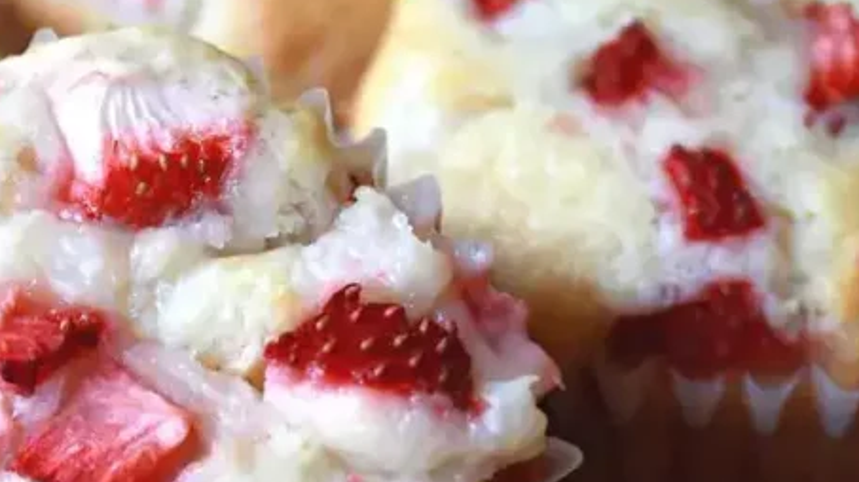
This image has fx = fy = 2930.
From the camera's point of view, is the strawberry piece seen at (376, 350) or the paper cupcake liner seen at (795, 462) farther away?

I think the paper cupcake liner.

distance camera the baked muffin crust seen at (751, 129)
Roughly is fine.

Maybe 27 centimetres.

